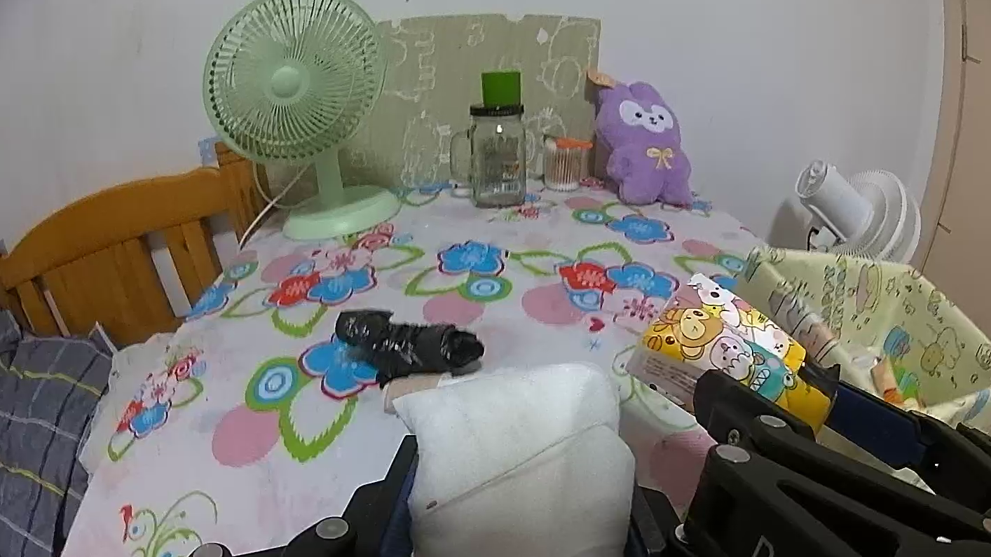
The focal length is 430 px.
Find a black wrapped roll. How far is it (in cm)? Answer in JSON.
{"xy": [409, 342], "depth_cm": 29.1}
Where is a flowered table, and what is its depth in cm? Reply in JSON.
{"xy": [237, 443], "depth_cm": 24.9}
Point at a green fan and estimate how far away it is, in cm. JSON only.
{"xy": [294, 86], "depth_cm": 36.2}
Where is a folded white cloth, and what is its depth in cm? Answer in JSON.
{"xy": [525, 478], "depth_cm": 9.4}
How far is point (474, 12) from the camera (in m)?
0.529
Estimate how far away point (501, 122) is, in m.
0.518
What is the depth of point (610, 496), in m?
0.087
